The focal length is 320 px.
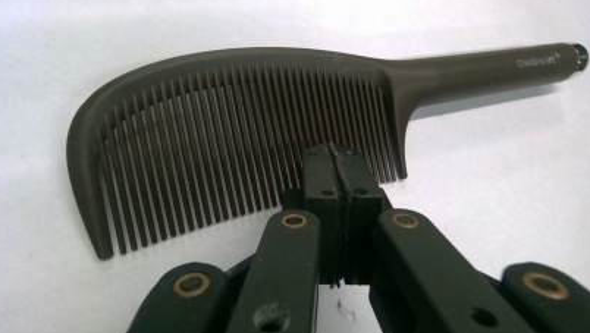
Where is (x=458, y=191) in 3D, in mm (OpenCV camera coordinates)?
(68, 10, 132)

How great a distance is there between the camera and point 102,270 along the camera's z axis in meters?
0.090

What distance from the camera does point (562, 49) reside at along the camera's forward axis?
14.5 centimetres

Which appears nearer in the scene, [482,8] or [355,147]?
[355,147]

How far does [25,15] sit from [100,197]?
0.063 m

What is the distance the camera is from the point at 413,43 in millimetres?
147

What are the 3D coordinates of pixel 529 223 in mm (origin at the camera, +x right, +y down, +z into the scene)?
(103, 25, 138)

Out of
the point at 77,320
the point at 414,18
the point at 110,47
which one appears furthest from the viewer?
the point at 414,18

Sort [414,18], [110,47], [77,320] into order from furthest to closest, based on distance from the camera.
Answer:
[414,18], [110,47], [77,320]

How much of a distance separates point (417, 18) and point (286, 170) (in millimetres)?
108

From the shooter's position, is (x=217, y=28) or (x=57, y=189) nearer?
(x=57, y=189)

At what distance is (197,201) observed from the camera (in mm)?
92

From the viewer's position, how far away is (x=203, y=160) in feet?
0.307

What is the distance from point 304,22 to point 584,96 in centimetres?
16.2

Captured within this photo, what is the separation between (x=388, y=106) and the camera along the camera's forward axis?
0.363ft

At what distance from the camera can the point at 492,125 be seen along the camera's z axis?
148mm

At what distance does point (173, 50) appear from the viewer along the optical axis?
112 mm

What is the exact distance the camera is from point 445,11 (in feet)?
0.522

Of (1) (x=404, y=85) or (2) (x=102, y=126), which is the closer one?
(2) (x=102, y=126)

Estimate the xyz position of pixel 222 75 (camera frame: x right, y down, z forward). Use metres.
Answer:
(-0.022, -0.027, 0.096)

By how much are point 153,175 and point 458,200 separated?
4.57 inches

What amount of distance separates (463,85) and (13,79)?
15.9 cm

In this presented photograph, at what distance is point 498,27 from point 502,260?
121 mm
